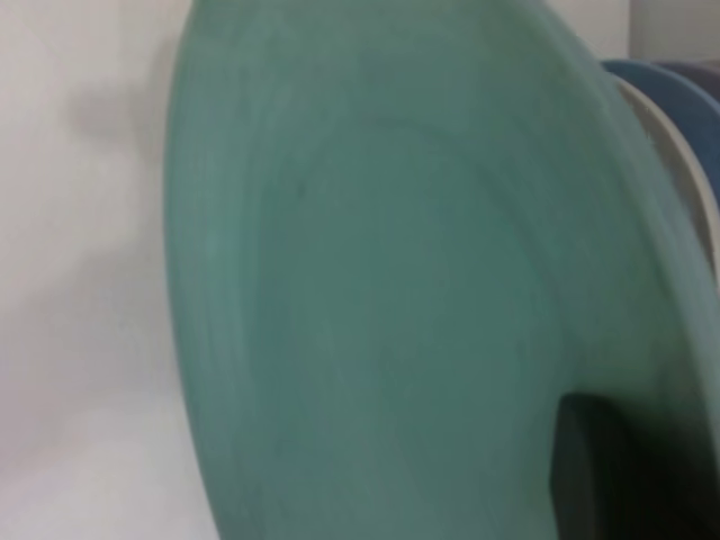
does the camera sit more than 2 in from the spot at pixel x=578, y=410 Yes.
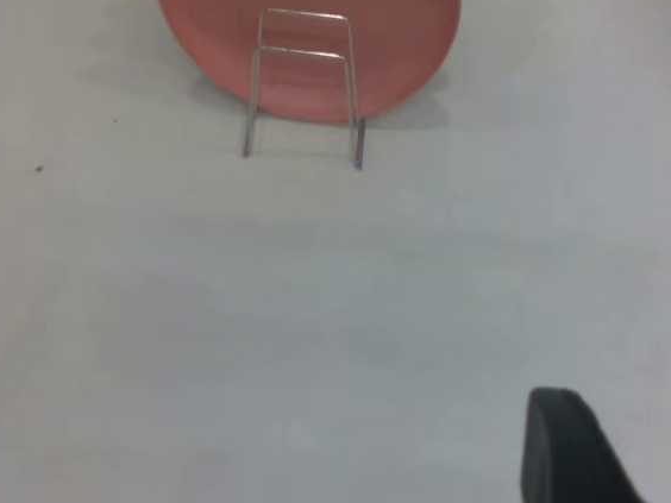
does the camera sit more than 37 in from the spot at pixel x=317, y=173 No.
